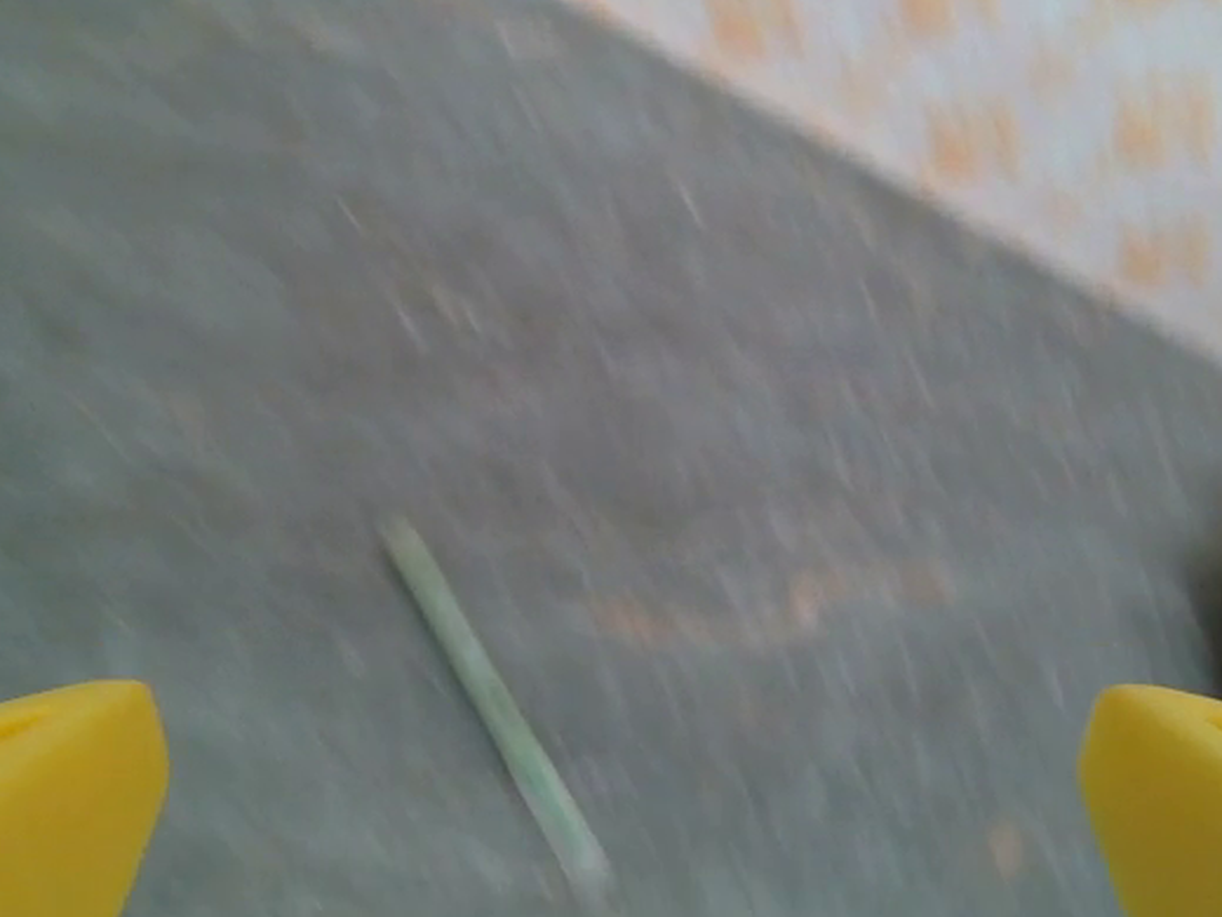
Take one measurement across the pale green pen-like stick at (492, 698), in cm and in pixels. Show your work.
Actual size ~ 12.9 cm
Opposite edges: (394, 519), (602, 896)
Size in the image = sqrt((602 - 394)**2 + (896 - 519)**2) = 431 px
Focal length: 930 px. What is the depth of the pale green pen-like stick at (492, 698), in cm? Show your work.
Distance = focal length * actual size / size in the image = 930 * 12.9 / 431 = 27.8 cm
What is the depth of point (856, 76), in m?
0.493
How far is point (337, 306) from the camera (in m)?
0.329
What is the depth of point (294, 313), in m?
0.320
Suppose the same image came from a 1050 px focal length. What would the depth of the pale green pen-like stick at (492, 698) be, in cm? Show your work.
Distance = focal length * actual size / size in the image = 1050 * 12.9 / 431 = 31.4 cm
